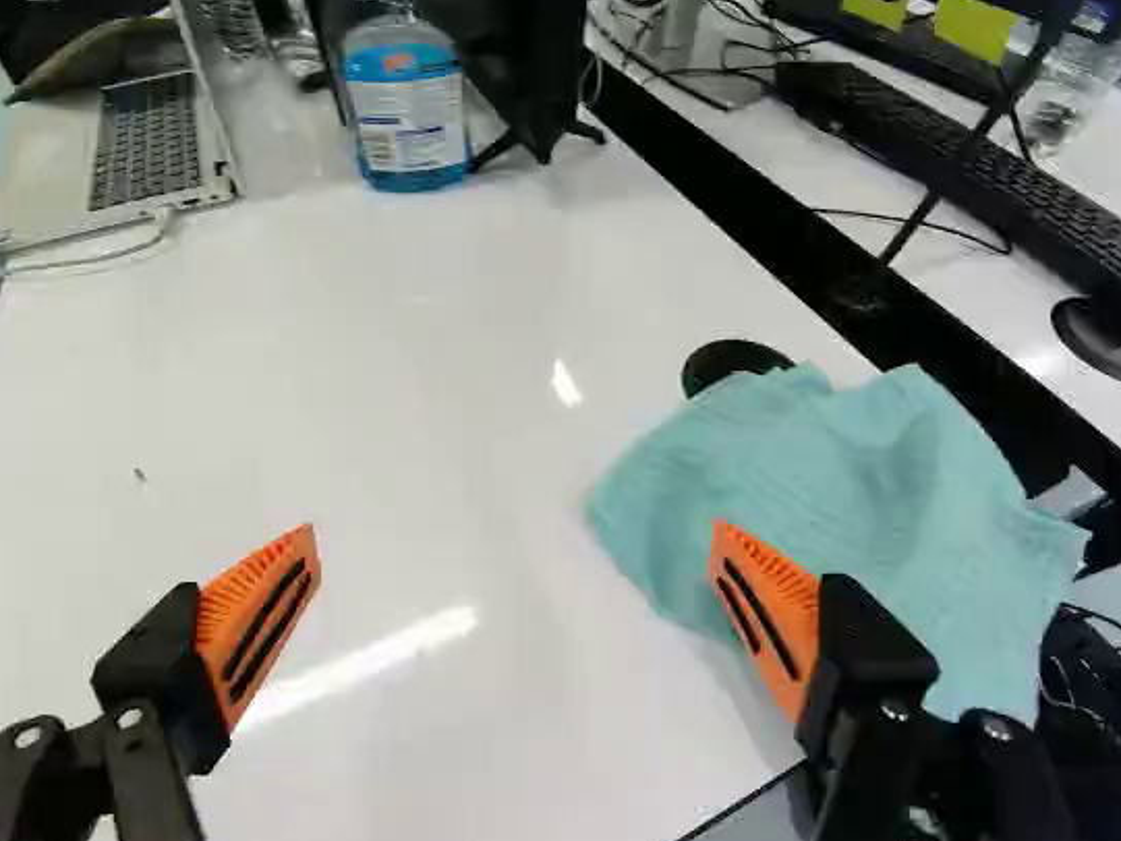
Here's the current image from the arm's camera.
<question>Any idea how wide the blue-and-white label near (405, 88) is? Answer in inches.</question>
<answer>3.5</answer>
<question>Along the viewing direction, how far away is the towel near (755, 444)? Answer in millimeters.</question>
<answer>277</answer>
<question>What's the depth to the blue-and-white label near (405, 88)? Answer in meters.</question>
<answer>0.405</answer>
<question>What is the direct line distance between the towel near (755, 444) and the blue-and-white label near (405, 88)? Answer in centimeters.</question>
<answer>38.8</answer>
